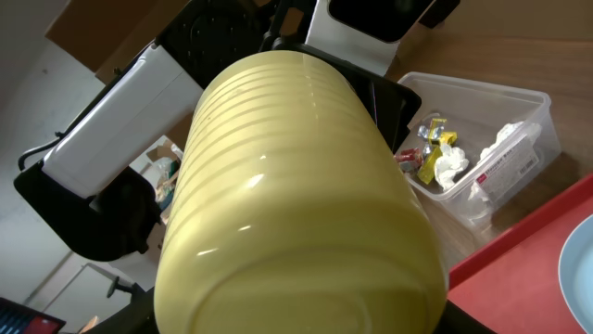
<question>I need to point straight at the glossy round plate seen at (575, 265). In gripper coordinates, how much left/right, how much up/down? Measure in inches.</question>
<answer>right 11.4 / down 5.9</answer>
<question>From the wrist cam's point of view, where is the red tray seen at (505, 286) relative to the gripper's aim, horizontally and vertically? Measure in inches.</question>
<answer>right 9.7 / down 7.9</answer>
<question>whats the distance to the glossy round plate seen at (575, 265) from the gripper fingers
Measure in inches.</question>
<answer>14.5</answer>
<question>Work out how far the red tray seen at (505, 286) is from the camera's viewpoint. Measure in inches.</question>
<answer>13.7</answer>
